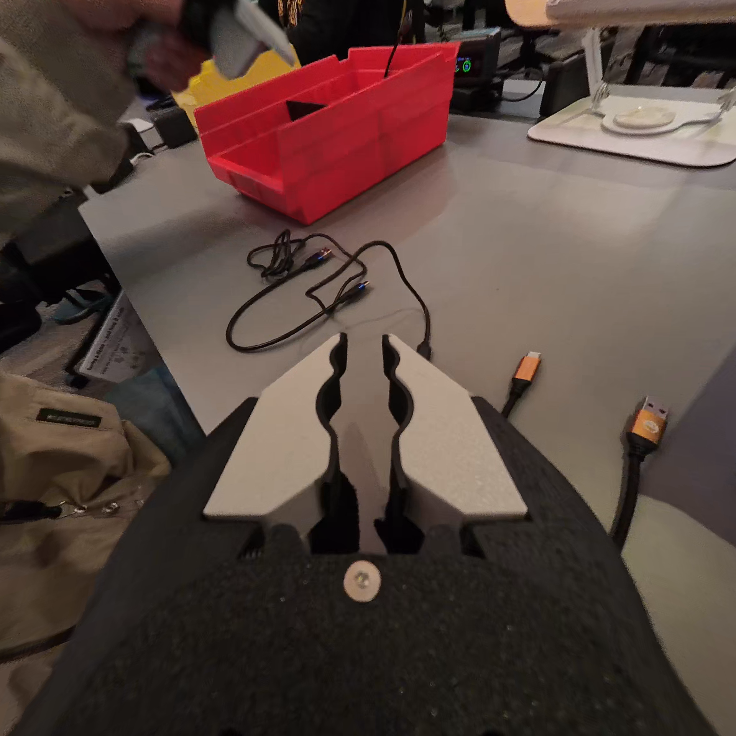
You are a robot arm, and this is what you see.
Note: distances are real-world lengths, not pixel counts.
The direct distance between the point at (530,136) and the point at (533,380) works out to 406 millimetres.
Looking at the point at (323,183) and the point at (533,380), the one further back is the point at (323,183).
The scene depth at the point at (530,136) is 423 millimetres.
